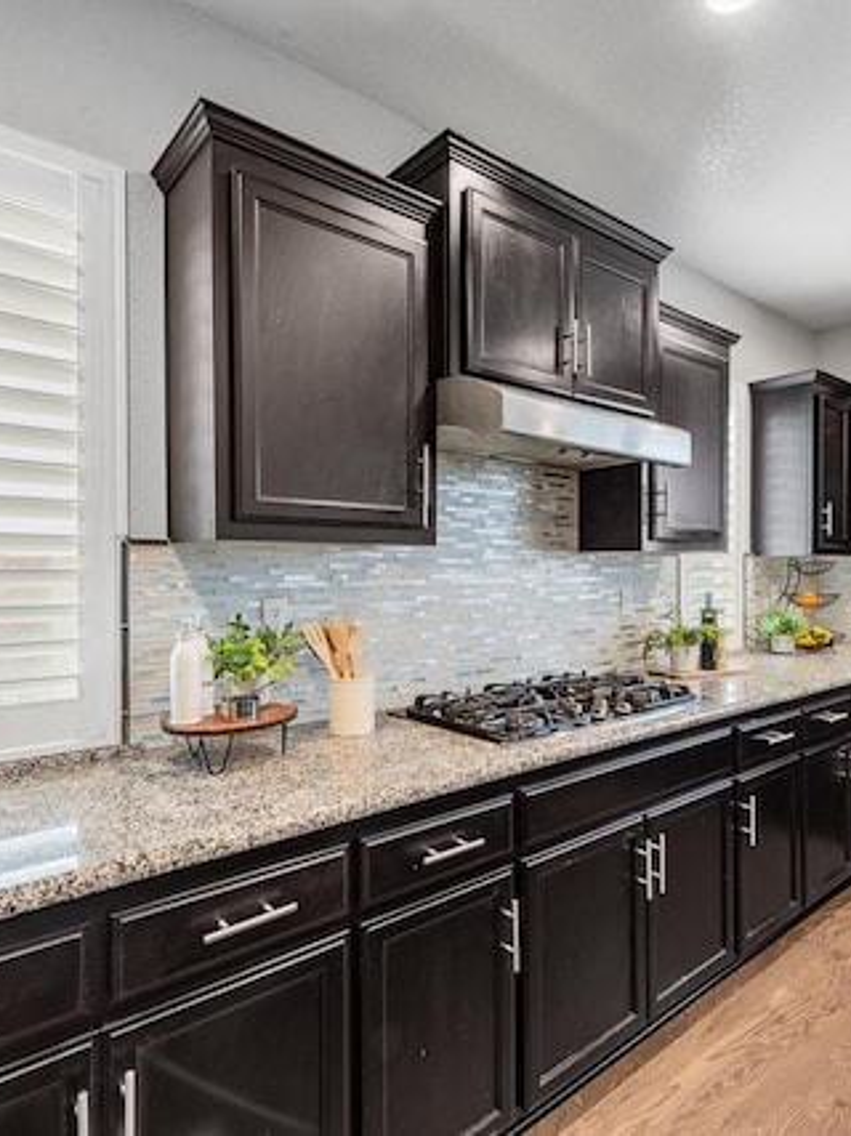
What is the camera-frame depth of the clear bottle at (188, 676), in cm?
170.5
